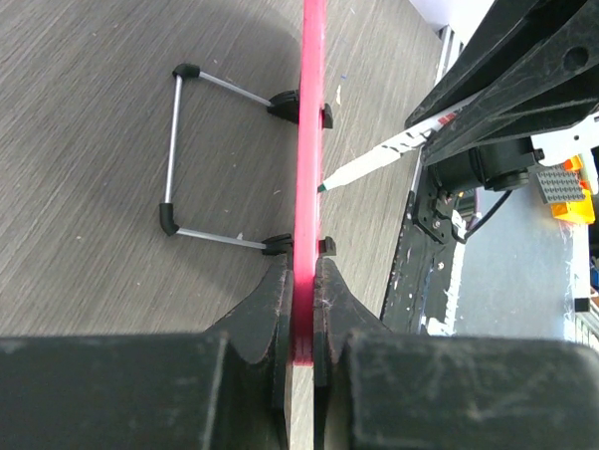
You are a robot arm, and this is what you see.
**How far do I shift left or right to line up with the marker? (Unit: inches) No need to be exact. Format: JSON Use signs: + is left.**
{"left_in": -2}

**fingertips to the marker, forward component along the gripper's axis only? (Unit: inches) No need to be exact. Format: JSON**
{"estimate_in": 3}

